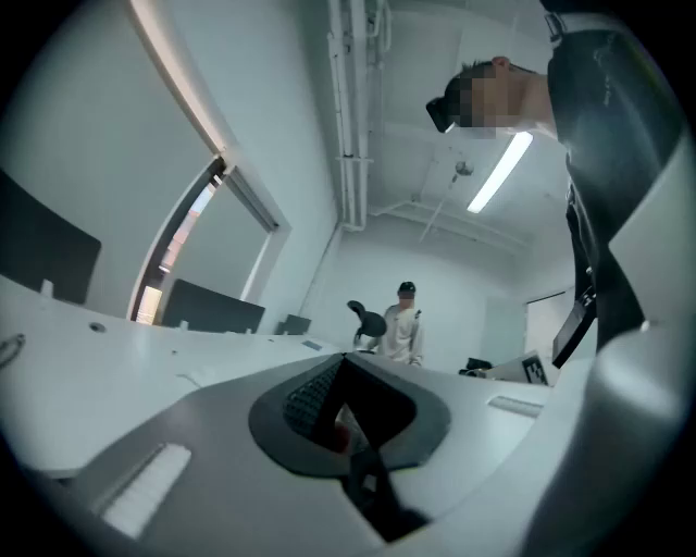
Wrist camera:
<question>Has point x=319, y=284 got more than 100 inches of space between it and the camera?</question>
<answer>no</answer>
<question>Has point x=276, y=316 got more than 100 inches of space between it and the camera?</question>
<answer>no</answer>
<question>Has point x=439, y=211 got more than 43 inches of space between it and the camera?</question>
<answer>yes</answer>
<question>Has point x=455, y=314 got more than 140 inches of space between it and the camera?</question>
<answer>no</answer>
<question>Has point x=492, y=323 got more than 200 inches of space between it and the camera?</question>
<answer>no</answer>
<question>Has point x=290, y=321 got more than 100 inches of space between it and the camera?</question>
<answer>no</answer>
